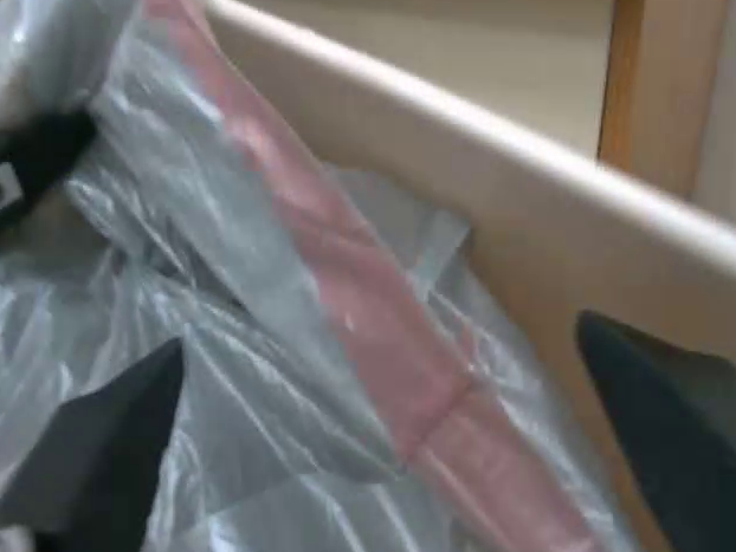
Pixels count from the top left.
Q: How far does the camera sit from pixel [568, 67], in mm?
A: It's roughly 288 mm from the lens.
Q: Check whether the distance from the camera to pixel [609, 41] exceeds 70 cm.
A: nope
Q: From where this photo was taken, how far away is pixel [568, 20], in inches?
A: About 11.0 in from the camera.
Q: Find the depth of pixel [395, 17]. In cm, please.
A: The depth is 33.1 cm.
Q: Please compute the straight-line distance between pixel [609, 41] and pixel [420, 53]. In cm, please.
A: About 10.1 cm, straight-line.
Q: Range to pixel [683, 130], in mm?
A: Around 452 mm.
